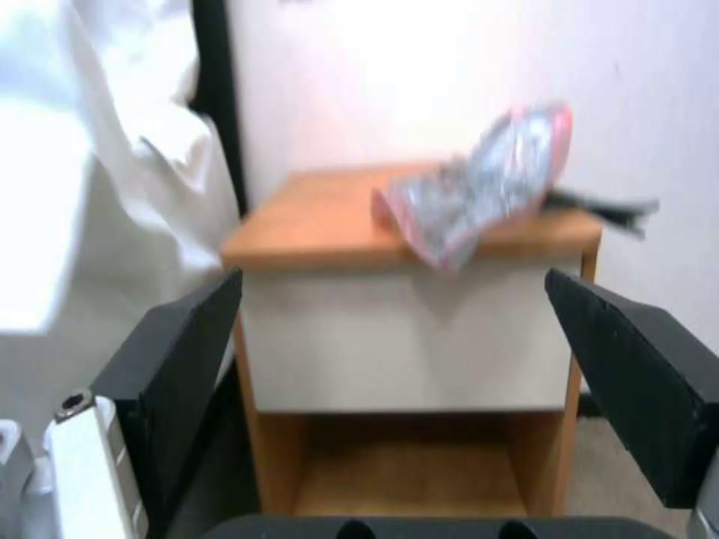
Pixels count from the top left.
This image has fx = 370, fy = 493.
Prompt: Who's farther from the camera here, the spot at pixel <314, 147> or the spot at pixel <517, 156>? Answer in a sentence.
Response: Of the spot at pixel <314, 147> and the spot at pixel <517, 156>, the camera is farther from the spot at pixel <314, 147>.

Prompt: camera-to-spot at pixel <329, 379> minus camera-to-spot at pixel <556, 249>? Answer in a sentence.
Response: Along the depth axis, the spot at pixel <329, 379> lies beyond the spot at pixel <556, 249> by 0.087 meters.

Prompt: Depth-wise, which is further back, the spot at pixel <246, 84> or the spot at pixel <656, 365>? Answer in a sentence.
Response: When the spot at pixel <246, 84> and the spot at pixel <656, 365> are compared by camera distance, the farther is the spot at pixel <246, 84>.

Prompt: i need the depth for the spot at pixel <220, 114>
Answer in a sentence.
Response: The distance between the lens and the spot at pixel <220, 114> is 0.631 meters.

Prompt: What's the length of the vector from the spot at pixel <329, 379> to the spot at pixel <314, 147>? Answer in a sentence.
Response: The real-world distance between the spot at pixel <329, 379> and the spot at pixel <314, 147> is approximately 0.377 meters.

Prompt: Quick check: how far is the spot at pixel <220, 114> from the spot at pixel <246, 84>? Answer in a sentence.
Response: The spot at pixel <220, 114> and the spot at pixel <246, 84> are 0.068 meters apart.

